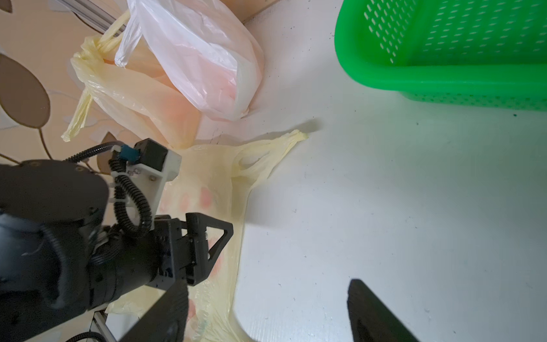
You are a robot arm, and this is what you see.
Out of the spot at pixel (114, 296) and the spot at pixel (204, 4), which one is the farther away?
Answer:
the spot at pixel (204, 4)
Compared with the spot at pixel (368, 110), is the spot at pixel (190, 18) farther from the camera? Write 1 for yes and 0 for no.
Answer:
1
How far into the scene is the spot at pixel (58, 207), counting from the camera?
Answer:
135 millimetres
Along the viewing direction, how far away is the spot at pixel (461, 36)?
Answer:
228 millimetres
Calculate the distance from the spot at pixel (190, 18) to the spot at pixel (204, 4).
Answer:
52 millimetres
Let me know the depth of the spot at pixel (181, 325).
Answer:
90 millimetres
